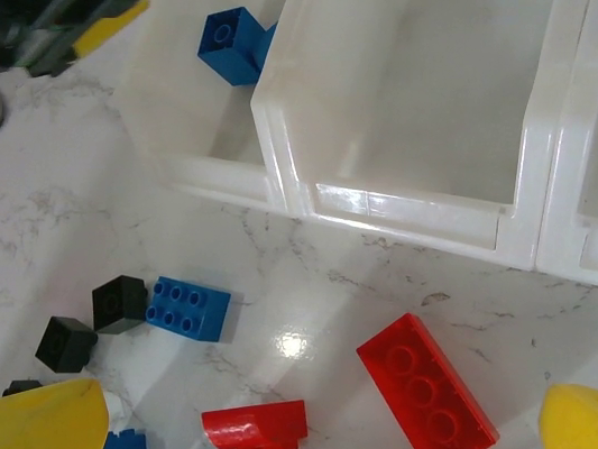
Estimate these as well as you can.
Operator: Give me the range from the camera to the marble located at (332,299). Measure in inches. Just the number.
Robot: 9.8
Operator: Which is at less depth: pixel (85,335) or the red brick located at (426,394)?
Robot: red brick located at (426,394)
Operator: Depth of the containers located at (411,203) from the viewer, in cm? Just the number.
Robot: 19.4
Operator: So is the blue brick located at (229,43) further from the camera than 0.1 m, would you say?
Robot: yes
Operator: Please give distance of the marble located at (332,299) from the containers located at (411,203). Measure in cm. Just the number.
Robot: 8.1
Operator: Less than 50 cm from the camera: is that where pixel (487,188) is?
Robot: yes
